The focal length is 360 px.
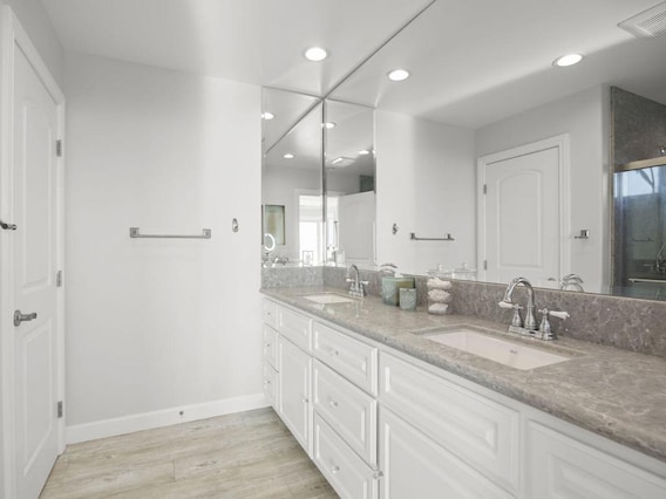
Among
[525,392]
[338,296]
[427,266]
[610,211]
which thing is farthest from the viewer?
[338,296]

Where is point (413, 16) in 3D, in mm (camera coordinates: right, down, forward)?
(421, -1230, 1939)

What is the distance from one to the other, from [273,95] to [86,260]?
1725mm

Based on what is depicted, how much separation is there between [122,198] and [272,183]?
3.37ft

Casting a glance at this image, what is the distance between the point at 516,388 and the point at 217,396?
2.22m

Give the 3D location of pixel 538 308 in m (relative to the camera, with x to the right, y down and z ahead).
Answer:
(0.74, 0.21, 1.35)

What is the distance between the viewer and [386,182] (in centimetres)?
230

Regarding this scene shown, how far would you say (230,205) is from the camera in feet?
8.40

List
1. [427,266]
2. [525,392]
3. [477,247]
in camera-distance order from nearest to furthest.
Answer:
[525,392], [477,247], [427,266]

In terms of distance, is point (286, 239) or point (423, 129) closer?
point (423, 129)

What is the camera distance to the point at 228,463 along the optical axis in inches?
77.5

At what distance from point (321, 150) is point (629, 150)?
215 cm

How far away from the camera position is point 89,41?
2.04 meters

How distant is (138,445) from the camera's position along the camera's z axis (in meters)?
2.12

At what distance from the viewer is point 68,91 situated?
83.0 inches

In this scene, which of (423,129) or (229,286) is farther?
(229,286)

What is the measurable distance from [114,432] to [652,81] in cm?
299

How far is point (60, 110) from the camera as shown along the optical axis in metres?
2.01

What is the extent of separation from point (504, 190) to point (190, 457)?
211 cm

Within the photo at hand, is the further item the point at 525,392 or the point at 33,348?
the point at 33,348

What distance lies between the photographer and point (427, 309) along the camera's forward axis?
5.93ft

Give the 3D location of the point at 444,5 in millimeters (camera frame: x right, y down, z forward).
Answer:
(541, -1188, 1790)

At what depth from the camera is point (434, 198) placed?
1.84 metres
